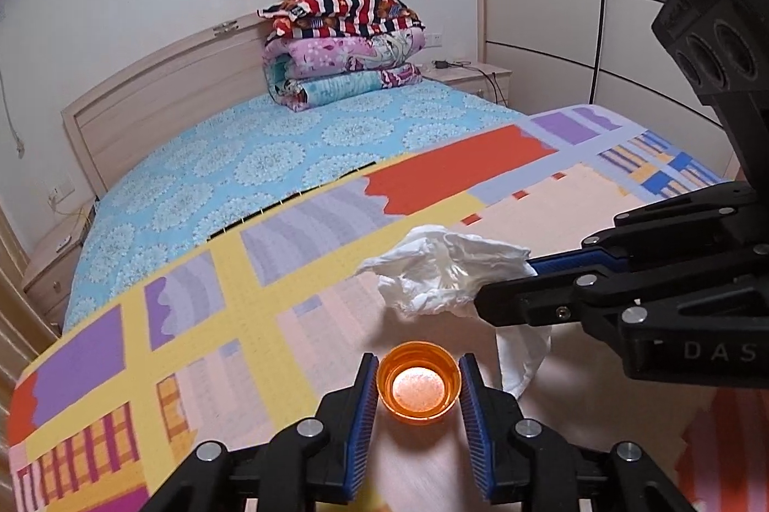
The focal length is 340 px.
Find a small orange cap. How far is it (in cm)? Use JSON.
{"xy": [419, 377], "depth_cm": 12.0}
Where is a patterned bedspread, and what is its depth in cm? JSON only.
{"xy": [229, 345], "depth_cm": 16.5}
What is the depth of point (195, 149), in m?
1.05
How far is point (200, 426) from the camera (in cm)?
13.3
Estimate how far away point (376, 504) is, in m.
0.12
